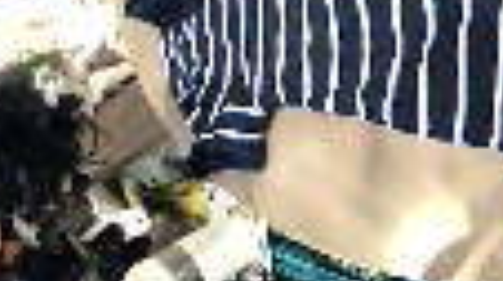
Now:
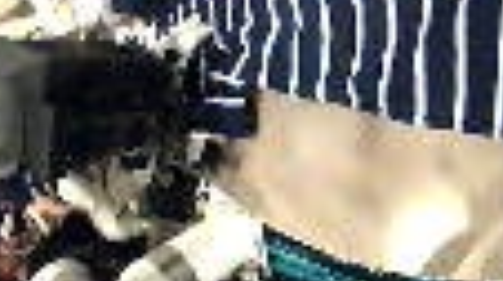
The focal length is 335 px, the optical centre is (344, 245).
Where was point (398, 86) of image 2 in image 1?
[402, 99]
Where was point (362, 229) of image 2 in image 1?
[364, 235]
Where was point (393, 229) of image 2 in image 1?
[395, 235]
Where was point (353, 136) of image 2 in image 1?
[359, 145]
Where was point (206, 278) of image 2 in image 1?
[211, 279]
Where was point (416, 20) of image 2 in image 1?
[420, 35]
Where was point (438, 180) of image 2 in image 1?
[439, 188]
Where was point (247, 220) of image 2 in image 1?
[252, 224]
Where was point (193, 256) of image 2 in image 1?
[200, 257]
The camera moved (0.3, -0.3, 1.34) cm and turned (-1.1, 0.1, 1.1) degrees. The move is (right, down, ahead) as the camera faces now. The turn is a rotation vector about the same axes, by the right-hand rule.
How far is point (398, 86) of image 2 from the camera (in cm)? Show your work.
Match in image 1: (402, 99)
Lens distortion: too large to triangulate
Depth ≈ 23.3 cm
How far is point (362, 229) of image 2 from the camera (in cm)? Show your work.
Match in image 1: (364, 235)
Lens distortion: small
With the camera's turn undone = (364, 235) rotated by (1.1, -0.1, -1.1) degrees = (363, 228)
Parallax in x = 363 − 362 = 1 px, too small to triangulate
Depth ≈ 33.9 cm
